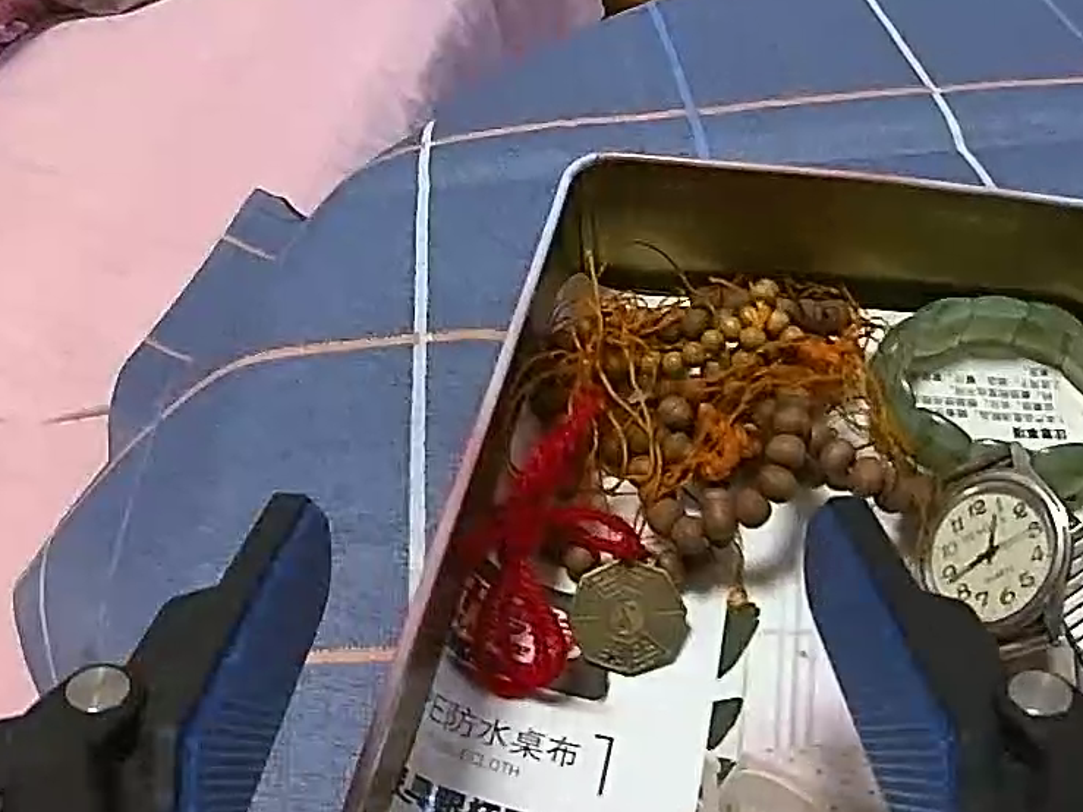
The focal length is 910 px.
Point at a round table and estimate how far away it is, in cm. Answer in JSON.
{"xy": [995, 88], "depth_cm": 30.7}
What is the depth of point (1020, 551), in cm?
15.9
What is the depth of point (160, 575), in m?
0.192
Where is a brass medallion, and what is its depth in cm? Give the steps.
Position in the image: (629, 609)
Edge pixels: (573, 635), (683, 599)
Span in pixels = √((683 − 573)² + (635 − 599)²) = 116 px
Actual span ≈ 2.3 cm
Distance = focal length × actual span ÷ span in pixels = 910 × 2.3 ÷ 116 = 18.0 cm
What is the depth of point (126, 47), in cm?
74.1
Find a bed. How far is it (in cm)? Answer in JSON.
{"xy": [43, 220], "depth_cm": 55.1}
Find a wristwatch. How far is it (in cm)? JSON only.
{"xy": [995, 543], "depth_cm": 16.3}
